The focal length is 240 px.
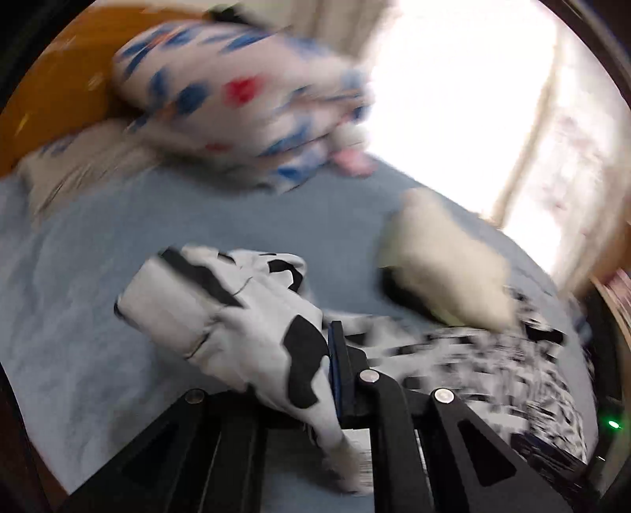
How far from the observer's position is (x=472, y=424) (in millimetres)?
49

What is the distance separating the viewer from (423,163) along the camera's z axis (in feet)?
3.599

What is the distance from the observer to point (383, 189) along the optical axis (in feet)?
2.568

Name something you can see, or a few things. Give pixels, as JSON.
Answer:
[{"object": "blue bed", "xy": [71, 315]}]

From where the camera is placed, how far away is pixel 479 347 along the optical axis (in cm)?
34.7

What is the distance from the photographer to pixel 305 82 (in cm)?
34.9

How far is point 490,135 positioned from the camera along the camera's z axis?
0.857 metres

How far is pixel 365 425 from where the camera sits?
6.4cm

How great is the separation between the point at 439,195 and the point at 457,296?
88.4 centimetres

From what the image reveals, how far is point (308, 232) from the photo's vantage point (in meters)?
0.453

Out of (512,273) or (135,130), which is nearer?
(135,130)

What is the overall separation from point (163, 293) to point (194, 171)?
553 millimetres

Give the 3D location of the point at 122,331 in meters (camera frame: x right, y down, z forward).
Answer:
(-0.197, 0.066, 0.186)

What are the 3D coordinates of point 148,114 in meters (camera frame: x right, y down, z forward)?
(-0.397, -0.364, 0.390)

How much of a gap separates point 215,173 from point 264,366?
566 mm

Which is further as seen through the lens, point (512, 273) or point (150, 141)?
point (512, 273)

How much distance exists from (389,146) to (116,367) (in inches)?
52.28

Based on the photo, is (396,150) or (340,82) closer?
(340,82)
